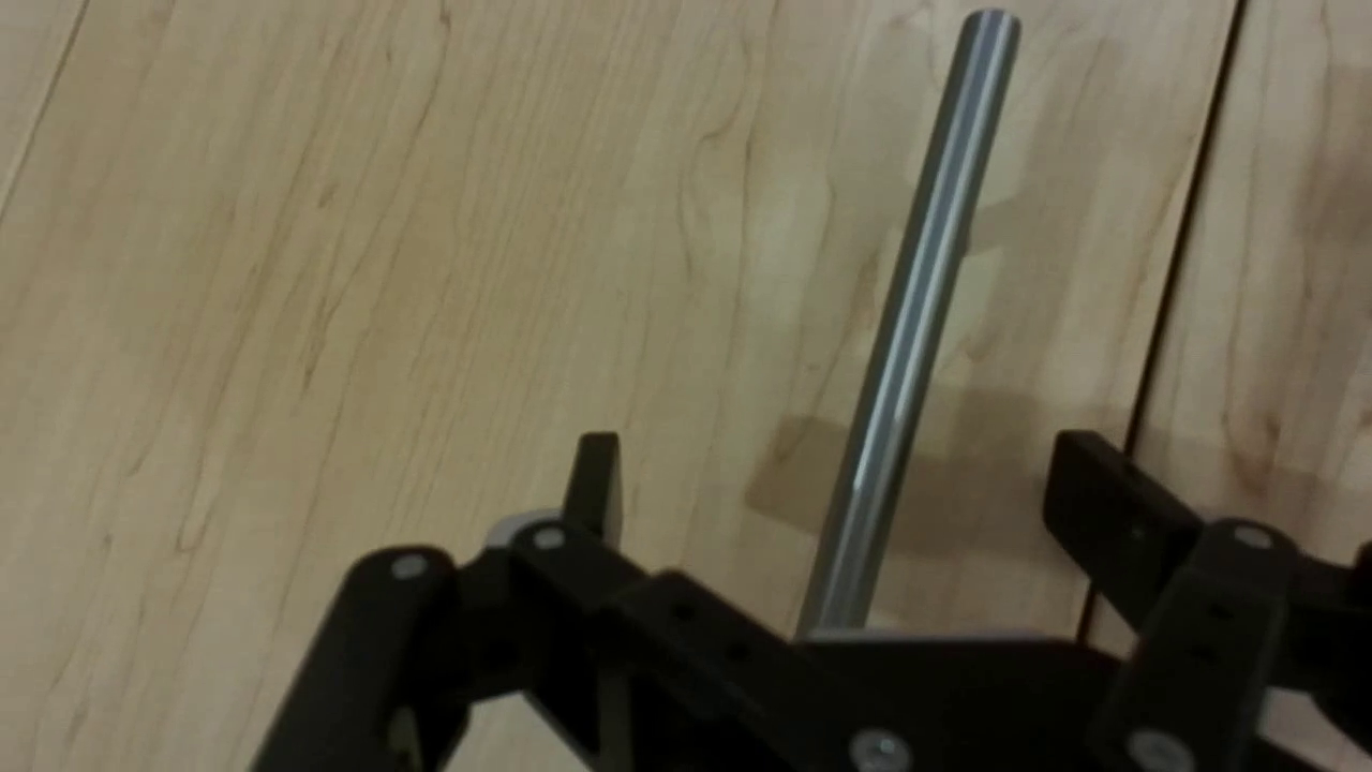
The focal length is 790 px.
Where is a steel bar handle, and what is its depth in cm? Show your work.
Position in the image: (912, 322)
Edge pixels: (881, 319), (940, 335)
Apparent size = sqrt((940 - 881)^2 + (335 - 319)^2) = 61 px
True size: about 1.1 cm
Distance from the camera = focal length * true size / apparent size = 790 * 1.1 / 61 = 14.2 cm
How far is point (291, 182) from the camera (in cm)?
25.1
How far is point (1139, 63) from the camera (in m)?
0.177
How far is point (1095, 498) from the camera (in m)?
0.141
